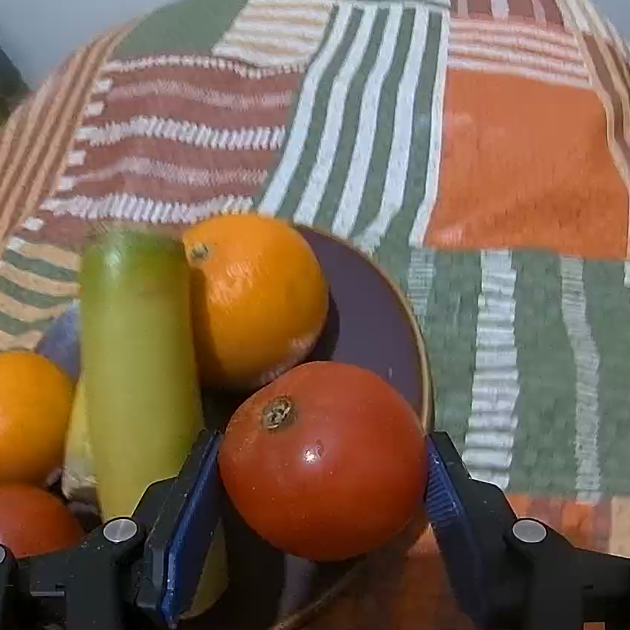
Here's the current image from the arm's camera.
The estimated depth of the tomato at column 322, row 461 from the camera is 9.0cm.
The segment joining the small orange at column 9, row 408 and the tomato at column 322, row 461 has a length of 12.4cm.
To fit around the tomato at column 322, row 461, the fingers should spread 4.6cm.
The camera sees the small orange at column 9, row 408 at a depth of 13.9cm.
